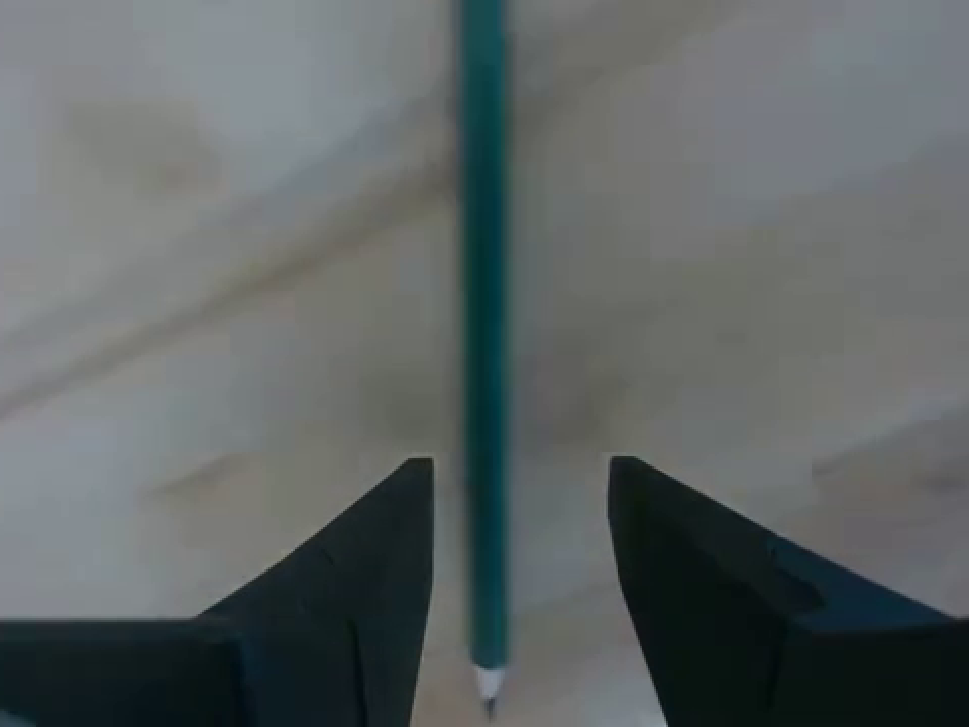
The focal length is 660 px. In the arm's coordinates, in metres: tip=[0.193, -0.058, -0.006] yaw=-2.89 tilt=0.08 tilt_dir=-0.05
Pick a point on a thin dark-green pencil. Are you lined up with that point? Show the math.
Thin dark-green pencil: pixel (481, 303)
Where the gripper would land: (520, 446)
Offset right in the picture ≈ -0.008 m
Offset up in the picture ≈ 0.027 m
Picture right, in the arm's axes = (cos(yaw), sin(yaw)) = (cos(-2.89), sin(-2.89)) = (-0.969, -0.249)
Picture up, in the arm's axes = (-sin(yaw), cos(yaw)) = (0.249, -0.969)
Move = offset right * picture right + offset up * picture up = -0.008 * (-0.969, -0.249) + 0.027 * (0.249, -0.969) = (0.014, -0.024) m
Target = tip + move = (0.193, -0.058) + (0.014, -0.024) = (0.207, -0.082) m
Distance to move = sqrt(0.014^2 + (-0.024)^2) = 0.028 m
Lined up (within 0.02 m)? 0.028 >= 0.02, so no
